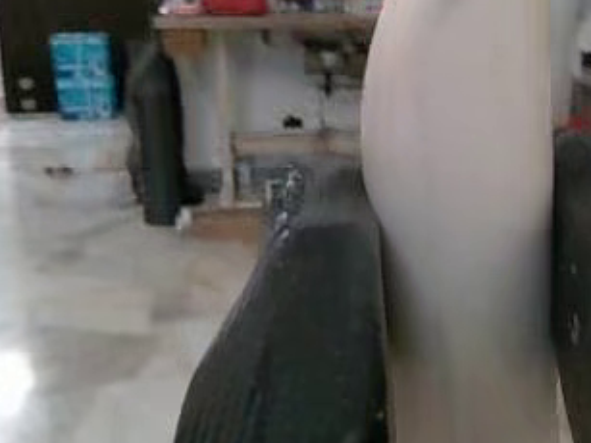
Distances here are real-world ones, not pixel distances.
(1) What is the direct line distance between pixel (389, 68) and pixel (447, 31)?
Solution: 7 millimetres
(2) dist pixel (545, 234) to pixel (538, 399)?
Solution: 21 millimetres
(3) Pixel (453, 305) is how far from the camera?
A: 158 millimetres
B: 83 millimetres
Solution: B
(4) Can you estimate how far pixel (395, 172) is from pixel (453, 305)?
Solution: 16 millimetres
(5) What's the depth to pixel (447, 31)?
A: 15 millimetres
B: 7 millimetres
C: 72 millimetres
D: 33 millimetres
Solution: C
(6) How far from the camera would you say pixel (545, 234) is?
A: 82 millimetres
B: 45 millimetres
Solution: A
